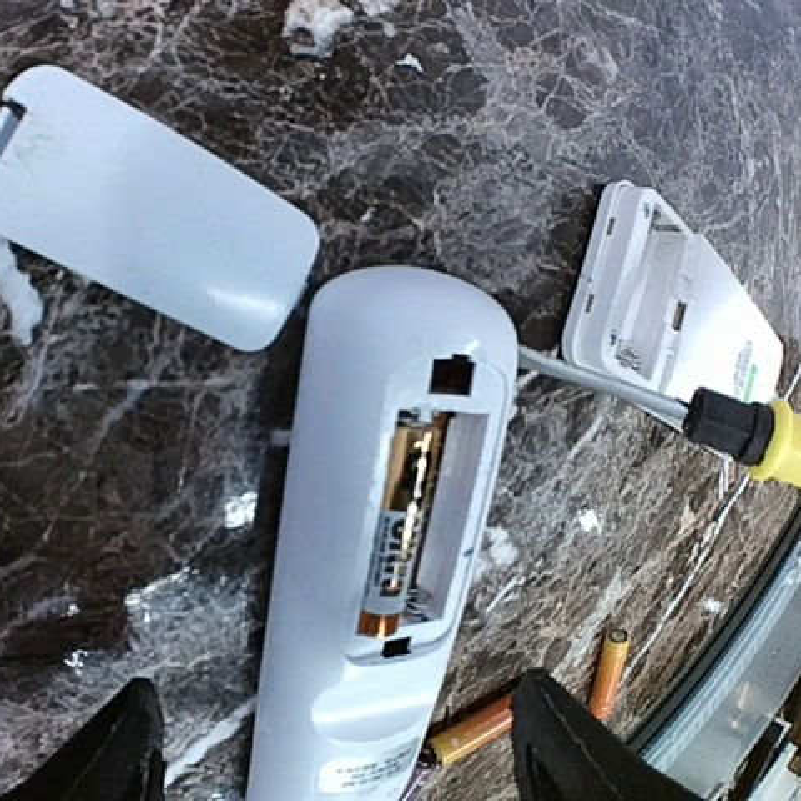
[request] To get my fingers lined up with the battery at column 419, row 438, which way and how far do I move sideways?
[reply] 0.014 metres right, more or less.
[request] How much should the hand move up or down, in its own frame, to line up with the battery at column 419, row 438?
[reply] It's 0.041 metres up in the gripper's frame.
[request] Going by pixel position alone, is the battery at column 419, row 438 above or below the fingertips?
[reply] The battery at column 419, row 438 appears above the fingertips in the image.
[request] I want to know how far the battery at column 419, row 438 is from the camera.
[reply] The battery at column 419, row 438 sits about 0.100 metres away.
